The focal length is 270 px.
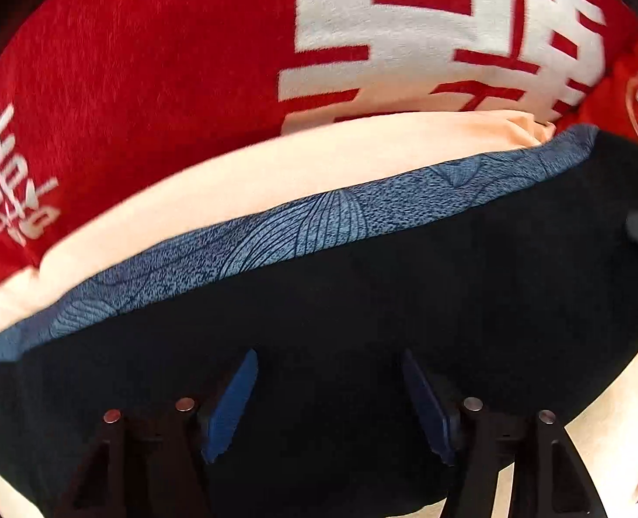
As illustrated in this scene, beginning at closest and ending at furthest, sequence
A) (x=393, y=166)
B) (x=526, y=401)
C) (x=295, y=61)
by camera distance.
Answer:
(x=526, y=401) < (x=295, y=61) < (x=393, y=166)

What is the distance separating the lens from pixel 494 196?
0.451 feet

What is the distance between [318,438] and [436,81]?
22.2 centimetres

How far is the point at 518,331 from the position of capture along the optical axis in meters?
0.11

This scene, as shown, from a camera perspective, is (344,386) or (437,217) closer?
(344,386)

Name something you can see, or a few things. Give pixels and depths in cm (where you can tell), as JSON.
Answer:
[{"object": "black pants", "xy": [372, 297], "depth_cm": 12.0}, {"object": "red cushion", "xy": [133, 93]}, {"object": "peach blanket", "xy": [242, 184], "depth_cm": 14.5}]

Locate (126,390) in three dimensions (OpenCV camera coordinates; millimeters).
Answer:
(-111, 71, 110)

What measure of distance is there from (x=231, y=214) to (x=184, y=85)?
8.0cm

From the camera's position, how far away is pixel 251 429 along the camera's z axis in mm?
96

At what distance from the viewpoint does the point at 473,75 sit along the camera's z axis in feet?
0.45

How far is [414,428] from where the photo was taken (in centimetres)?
8.8

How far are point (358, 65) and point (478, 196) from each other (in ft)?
0.34

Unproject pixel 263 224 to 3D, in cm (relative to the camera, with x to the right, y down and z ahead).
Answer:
(-2.9, -1.8, 13.5)

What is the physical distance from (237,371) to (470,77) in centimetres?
22.9

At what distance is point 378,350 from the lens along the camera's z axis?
0.363ft

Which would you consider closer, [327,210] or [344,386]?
[344,386]

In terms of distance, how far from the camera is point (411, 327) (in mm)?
114

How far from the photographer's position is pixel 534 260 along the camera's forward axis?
0.12m
